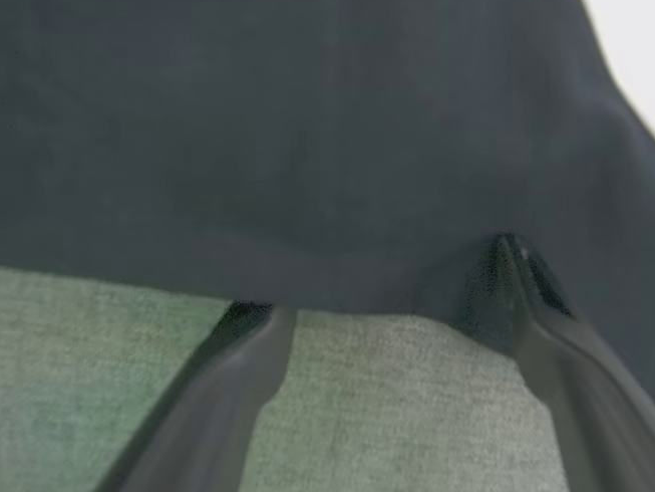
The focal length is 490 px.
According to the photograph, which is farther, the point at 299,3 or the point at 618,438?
the point at 299,3

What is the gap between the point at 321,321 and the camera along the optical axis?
103 millimetres

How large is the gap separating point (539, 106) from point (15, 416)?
0.396 feet

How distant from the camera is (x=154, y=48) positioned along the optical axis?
0.09m

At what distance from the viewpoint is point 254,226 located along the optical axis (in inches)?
3.88

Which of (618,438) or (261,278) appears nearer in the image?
(618,438)

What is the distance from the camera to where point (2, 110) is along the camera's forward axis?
0.296ft

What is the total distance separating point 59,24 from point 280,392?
0.264 ft

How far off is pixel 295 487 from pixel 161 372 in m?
0.04

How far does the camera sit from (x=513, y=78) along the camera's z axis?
0.313ft

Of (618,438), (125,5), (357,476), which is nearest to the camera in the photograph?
(618,438)

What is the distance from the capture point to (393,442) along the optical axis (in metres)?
0.11

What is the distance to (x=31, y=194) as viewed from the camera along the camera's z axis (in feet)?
0.31

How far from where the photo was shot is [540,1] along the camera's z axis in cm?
9.3

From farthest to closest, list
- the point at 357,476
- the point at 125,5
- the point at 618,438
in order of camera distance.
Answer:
the point at 357,476, the point at 125,5, the point at 618,438

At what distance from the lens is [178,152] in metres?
0.09

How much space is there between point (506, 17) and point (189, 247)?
7.8 cm

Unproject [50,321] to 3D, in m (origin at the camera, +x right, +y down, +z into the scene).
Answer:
(-0.051, 0.014, 0.098)

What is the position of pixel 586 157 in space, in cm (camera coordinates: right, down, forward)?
(5.7, -2.0, 10.0)

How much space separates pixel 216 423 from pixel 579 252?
0.08 meters

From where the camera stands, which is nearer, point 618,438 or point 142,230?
point 618,438

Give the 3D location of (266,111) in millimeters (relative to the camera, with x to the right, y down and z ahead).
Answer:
(-11, -26, 94)

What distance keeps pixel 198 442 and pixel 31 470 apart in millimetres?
57
